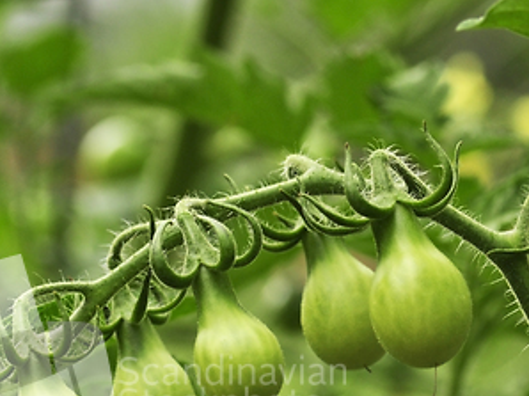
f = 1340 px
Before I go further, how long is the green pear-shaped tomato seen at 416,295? Approx. 35 millimetres.
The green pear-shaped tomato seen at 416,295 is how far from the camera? Approx. 287 millimetres.
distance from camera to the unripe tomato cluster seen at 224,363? Approx. 296 millimetres.
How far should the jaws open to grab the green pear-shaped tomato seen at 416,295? Approx. 21 millimetres.
